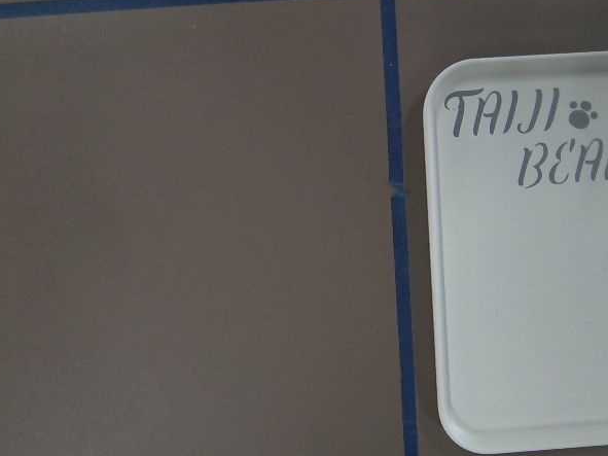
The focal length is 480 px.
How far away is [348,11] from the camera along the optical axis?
0.32m

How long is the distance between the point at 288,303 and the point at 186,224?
0.09m

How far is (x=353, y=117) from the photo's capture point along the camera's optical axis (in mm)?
325

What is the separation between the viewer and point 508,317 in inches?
12.88

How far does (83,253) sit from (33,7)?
16.8 centimetres

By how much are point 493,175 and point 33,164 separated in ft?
1.03

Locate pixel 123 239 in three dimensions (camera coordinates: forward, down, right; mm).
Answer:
(331, 8, -124)

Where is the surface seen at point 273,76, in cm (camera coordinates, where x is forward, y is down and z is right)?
(32.5, -10.2, -2.1)

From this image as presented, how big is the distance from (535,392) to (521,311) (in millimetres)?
59

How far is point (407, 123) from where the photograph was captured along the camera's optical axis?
12.78 inches

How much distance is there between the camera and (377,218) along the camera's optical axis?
328 mm

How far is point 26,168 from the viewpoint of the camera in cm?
33.0

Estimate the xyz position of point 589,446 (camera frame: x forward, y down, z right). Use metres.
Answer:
(0.328, 0.153, 0.201)

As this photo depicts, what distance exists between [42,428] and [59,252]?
0.413 feet

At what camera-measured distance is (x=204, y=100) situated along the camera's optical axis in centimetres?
32.6

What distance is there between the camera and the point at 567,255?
325 millimetres

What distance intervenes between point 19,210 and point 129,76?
0.12 meters

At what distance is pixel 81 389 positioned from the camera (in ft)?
1.10
